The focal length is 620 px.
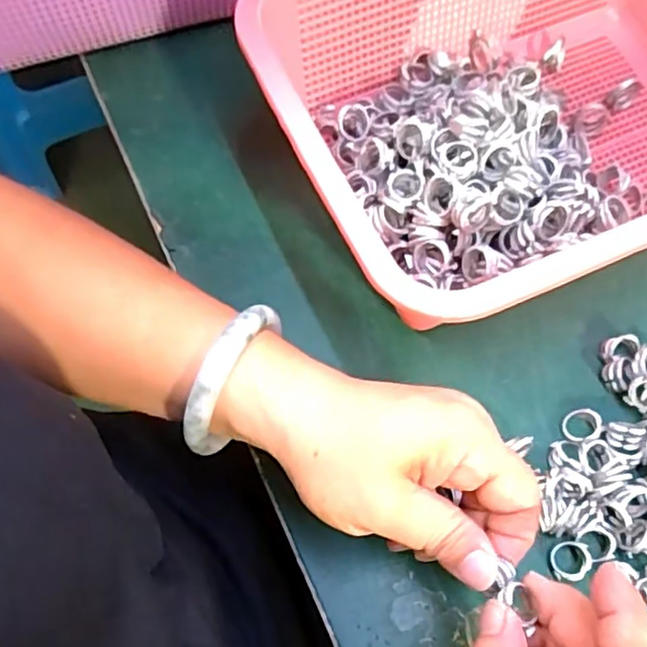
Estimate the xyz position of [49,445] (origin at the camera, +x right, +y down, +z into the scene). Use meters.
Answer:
(-0.084, 0.040, 0.187)

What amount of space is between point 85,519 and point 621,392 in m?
0.255

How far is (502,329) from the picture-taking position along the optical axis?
0.329 m

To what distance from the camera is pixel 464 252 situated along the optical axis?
310mm

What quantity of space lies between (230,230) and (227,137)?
0.192ft

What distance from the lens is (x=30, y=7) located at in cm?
34.6

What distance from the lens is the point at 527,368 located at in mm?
319

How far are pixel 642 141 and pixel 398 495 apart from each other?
286mm

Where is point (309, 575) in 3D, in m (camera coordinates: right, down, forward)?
(-0.007, 0.119, 0.267)

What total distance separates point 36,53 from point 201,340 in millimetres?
227

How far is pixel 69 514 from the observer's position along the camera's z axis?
7.02 inches

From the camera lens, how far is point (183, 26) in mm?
408

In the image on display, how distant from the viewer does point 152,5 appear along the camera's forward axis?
374 mm

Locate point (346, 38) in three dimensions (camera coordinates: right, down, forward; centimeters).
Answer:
(1.2, -13.7, 36.2)

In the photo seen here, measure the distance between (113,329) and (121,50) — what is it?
21.6 centimetres

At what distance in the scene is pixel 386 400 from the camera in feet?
0.754

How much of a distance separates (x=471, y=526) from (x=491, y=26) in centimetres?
29.8

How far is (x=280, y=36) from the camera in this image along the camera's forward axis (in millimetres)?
337
